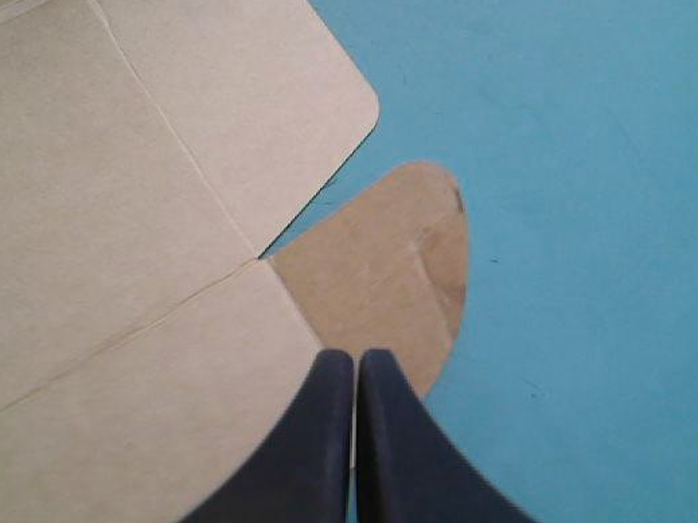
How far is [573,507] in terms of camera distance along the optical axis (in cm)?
29.3

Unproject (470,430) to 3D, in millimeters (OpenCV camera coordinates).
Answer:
(53, 74, 297)

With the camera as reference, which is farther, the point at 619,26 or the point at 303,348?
the point at 619,26

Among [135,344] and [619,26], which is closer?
[135,344]

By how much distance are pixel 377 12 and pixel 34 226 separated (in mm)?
205

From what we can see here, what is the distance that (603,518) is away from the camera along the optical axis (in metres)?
0.292

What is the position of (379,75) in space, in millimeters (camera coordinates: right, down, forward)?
(16, -98, 345)

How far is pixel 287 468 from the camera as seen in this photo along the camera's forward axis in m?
0.082

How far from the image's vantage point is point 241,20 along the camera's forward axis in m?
0.345

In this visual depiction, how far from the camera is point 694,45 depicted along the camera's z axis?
37.1 cm

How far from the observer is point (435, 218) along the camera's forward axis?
325 mm

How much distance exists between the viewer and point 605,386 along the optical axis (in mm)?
310

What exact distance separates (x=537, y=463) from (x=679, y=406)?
7.4 centimetres

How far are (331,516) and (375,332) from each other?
0.768ft

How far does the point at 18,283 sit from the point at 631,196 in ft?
0.965

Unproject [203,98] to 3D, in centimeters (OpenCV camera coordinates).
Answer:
(-7.3, -8.1, 32.8)

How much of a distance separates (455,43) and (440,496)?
31.8cm

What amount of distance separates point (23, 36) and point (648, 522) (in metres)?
0.366

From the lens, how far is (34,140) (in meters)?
0.310

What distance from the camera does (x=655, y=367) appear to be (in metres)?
0.314
